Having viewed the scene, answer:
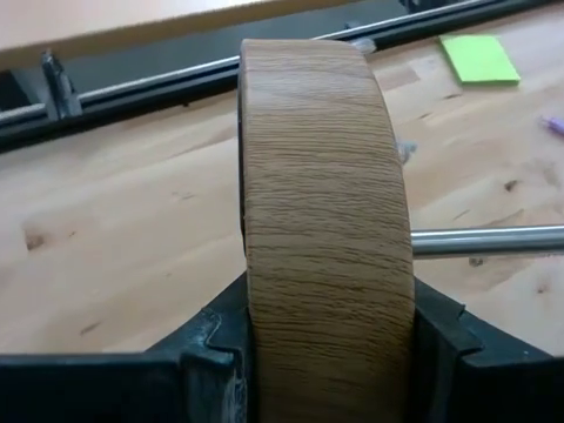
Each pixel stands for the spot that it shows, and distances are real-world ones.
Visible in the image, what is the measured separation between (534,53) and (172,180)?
1.504 ft

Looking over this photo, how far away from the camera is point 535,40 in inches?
18.58

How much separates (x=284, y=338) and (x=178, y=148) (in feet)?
0.955

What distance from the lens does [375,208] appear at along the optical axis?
7.9cm

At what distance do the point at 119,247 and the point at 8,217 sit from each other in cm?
8.7

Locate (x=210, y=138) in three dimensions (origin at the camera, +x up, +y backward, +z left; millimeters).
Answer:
(66, -347, 64)

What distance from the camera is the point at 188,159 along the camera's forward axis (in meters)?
0.333

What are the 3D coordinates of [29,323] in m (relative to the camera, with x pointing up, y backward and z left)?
(-0.076, -0.259, 0.170)

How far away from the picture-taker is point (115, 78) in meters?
0.384

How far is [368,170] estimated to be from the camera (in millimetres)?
83

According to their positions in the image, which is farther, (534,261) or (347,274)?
(534,261)

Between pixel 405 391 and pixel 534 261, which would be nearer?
pixel 405 391

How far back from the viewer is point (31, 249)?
0.283 meters

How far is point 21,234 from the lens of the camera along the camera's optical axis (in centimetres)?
28.7

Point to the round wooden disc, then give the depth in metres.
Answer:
(324, 212), 0.079 metres

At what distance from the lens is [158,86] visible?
1.152ft

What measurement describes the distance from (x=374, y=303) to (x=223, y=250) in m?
0.232

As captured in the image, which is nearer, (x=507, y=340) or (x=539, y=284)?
(x=507, y=340)
